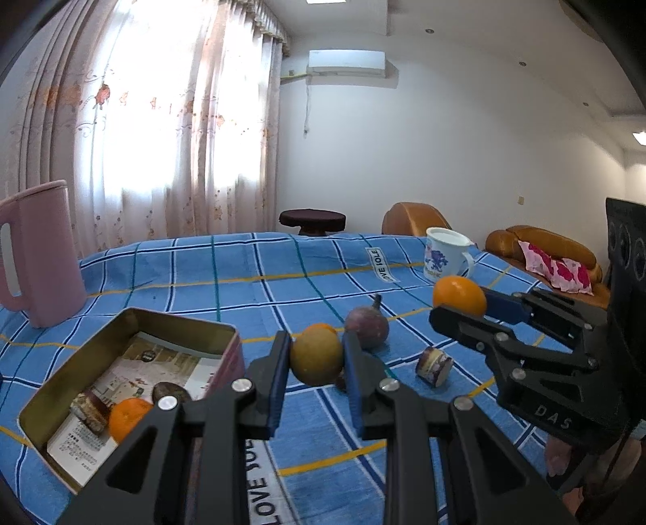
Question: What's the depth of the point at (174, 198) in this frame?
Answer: The depth of the point at (174, 198) is 47.1 inches.

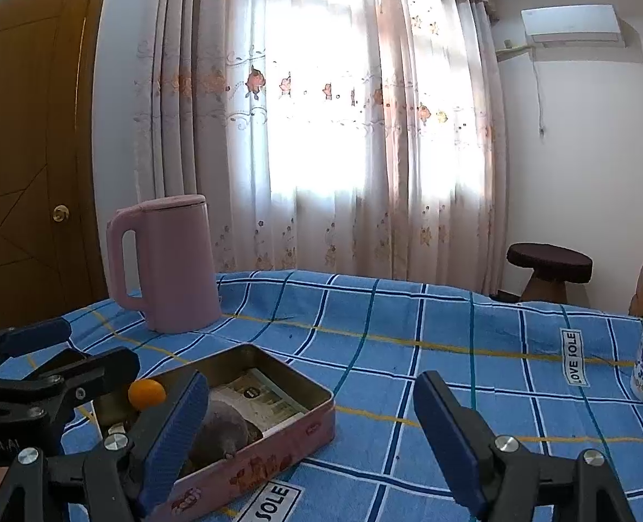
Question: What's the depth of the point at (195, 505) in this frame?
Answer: The depth of the point at (195, 505) is 7.1 inches.

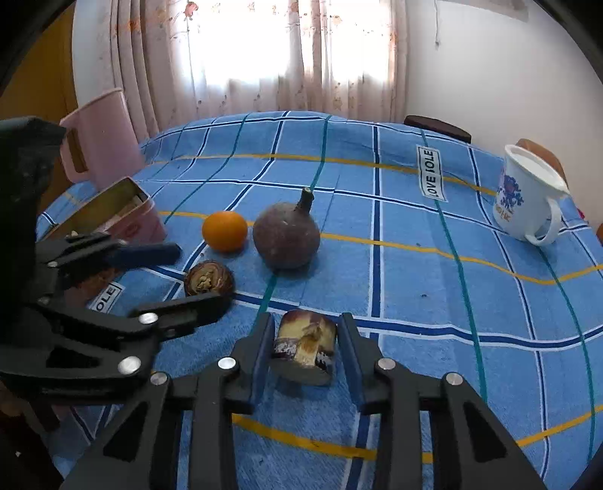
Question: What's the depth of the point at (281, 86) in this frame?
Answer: The depth of the point at (281, 86) is 42.5 inches.

